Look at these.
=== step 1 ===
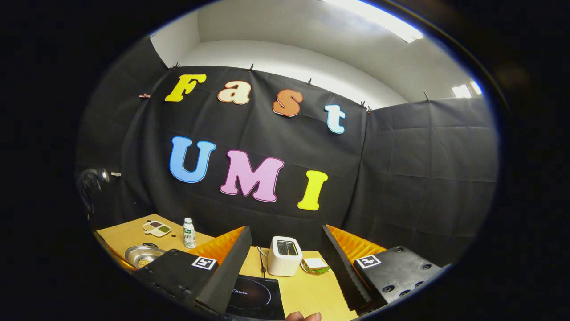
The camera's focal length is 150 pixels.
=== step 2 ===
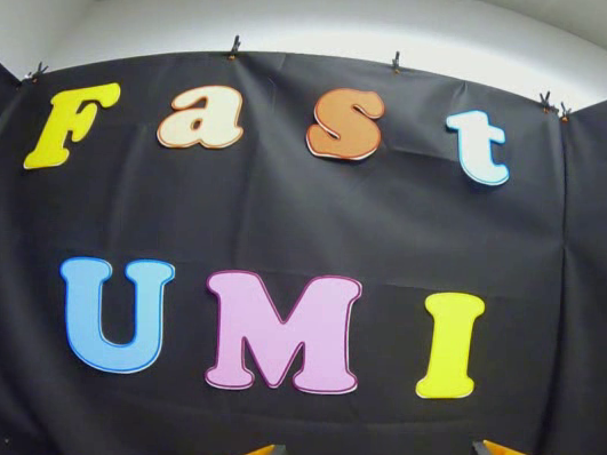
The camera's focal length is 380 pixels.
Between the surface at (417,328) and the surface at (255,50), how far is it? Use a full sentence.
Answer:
The actual distance between the surface at (255,50) and the surface at (417,328) is close to 1228 millimetres.
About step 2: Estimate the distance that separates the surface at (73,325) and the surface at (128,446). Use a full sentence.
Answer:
Measured point to point, the surface at (73,325) and the surface at (128,446) are 392 millimetres apart.
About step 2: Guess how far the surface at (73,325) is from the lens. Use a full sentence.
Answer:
The distance from the camera to the surface at (73,325) is 824 millimetres.
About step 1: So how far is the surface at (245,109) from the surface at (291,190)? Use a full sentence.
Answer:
Taking depth into account, the surface at (245,109) and the surface at (291,190) are 735 millimetres apart.
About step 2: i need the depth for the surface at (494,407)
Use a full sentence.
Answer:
The surface at (494,407) is at a depth of 765 millimetres.
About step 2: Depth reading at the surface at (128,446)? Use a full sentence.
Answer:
The camera depth at the surface at (128,446) is 762 millimetres.
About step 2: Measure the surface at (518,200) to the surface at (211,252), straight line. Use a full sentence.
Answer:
The actual distance between the surface at (518,200) and the surface at (211,252) is close to 897 millimetres.
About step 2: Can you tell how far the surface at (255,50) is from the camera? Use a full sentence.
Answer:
The camera is separated from the surface at (255,50) by 1256 millimetres.
